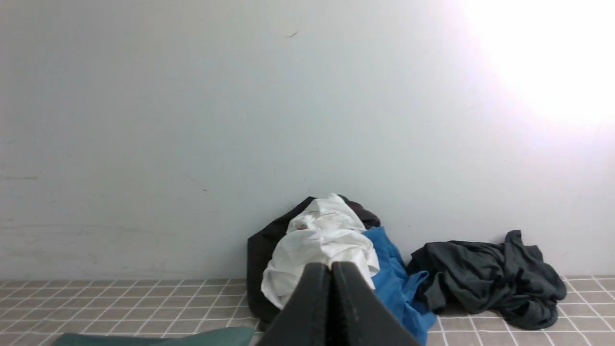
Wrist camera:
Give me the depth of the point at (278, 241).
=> Maybe 0.736 meters.
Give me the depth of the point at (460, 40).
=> Maybe 0.686 meters.
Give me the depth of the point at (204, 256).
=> Maybe 0.877 meters.
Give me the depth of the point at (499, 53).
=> Maybe 0.686 meters.
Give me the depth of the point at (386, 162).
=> Maybe 0.771 meters.
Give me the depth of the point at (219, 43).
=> Maybe 0.747 meters.
